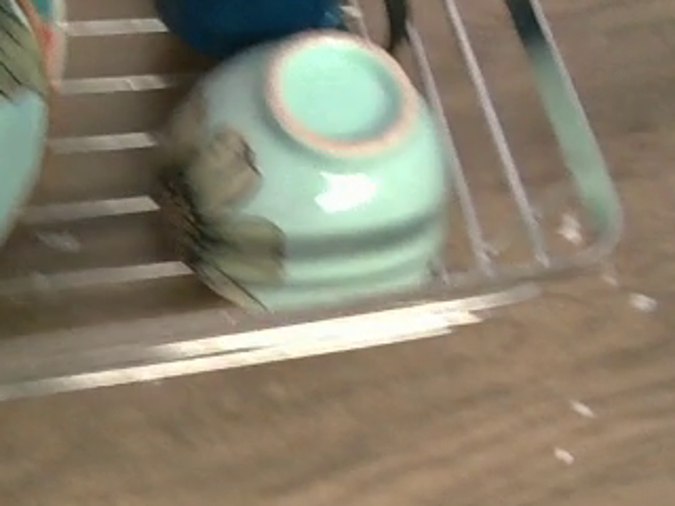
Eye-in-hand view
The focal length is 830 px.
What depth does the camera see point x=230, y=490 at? 0.309m.
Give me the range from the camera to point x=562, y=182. 0.415m.
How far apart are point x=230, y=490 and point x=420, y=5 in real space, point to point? 0.269m.
